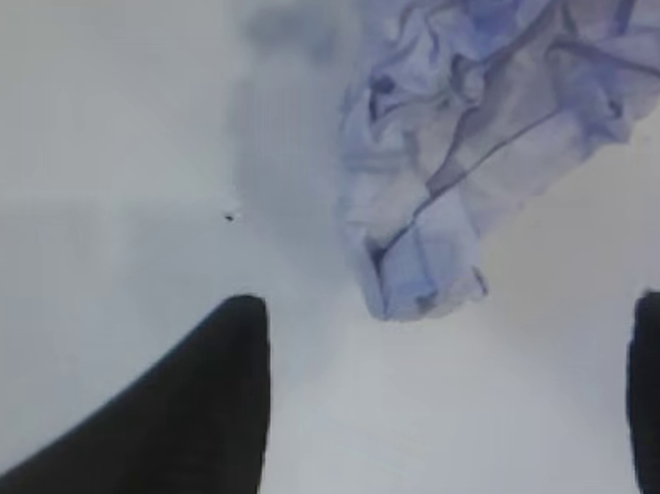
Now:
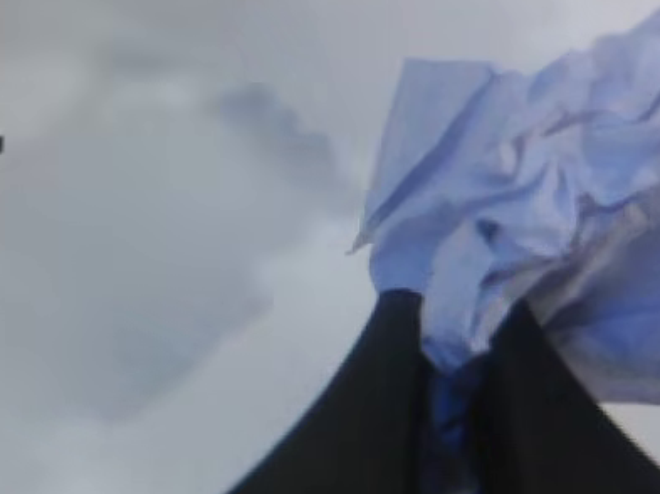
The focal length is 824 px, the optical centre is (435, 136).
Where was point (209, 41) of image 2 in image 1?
out of view
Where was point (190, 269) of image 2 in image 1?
hidden
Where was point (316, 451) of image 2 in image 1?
on the gripper
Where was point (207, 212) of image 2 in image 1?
hidden
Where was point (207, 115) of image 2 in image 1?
out of view
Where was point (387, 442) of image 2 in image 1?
on the gripper
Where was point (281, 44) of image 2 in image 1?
out of view
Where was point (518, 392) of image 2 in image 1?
on the gripper
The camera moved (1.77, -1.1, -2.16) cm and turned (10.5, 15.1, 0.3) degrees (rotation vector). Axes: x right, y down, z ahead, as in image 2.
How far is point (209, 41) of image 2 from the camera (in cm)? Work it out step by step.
Same point in image 1: out of view, so can't triangulate
Depth by eye ≈ 22.6 cm
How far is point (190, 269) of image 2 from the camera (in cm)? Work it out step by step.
Same point in image 1: hidden, so can't triangulate
Depth by eye ≈ 22.0 cm
